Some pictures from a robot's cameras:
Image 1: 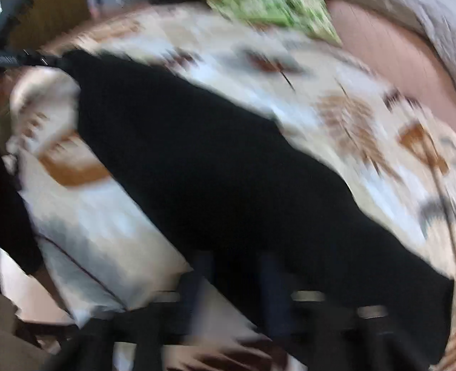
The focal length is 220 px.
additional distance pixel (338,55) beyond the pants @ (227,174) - 0.221m
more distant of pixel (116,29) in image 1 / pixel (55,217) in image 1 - pixel (116,29) in image 1
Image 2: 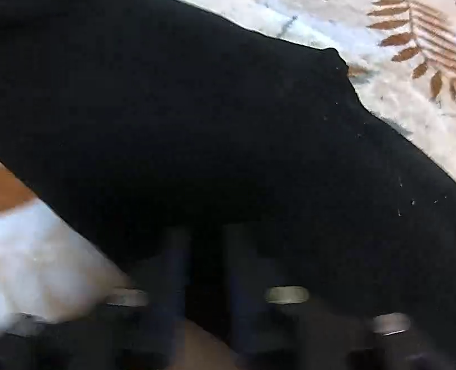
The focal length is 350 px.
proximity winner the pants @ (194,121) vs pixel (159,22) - the pants @ (194,121)
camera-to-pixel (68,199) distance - 0.135m
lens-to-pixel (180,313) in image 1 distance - 0.067m
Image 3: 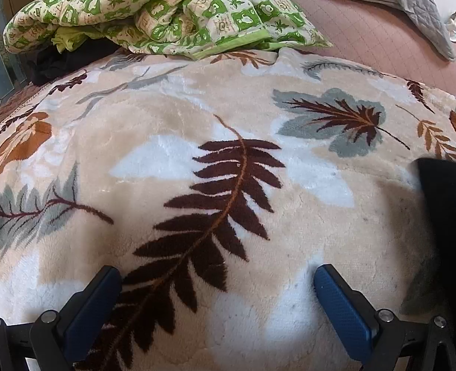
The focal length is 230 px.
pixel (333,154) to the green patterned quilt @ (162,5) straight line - 0.353m
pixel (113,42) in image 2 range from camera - 0.164m
